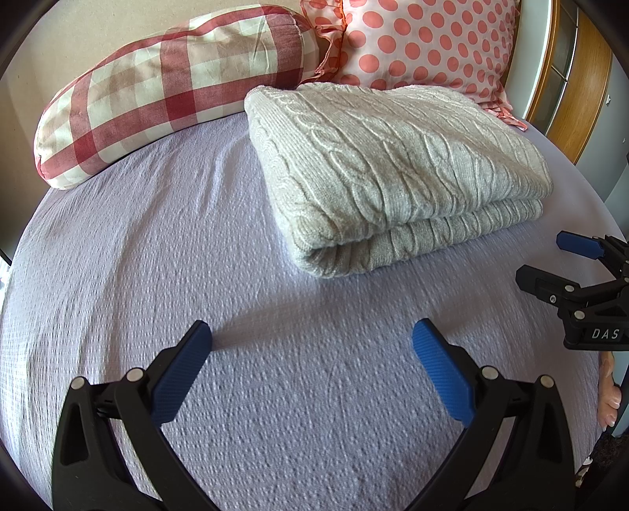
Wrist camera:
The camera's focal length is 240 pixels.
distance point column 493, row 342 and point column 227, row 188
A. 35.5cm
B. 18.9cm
B.
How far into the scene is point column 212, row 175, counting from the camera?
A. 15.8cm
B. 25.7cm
A.
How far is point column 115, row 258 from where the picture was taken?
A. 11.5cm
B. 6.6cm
A.
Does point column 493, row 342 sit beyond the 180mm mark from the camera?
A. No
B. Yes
A.
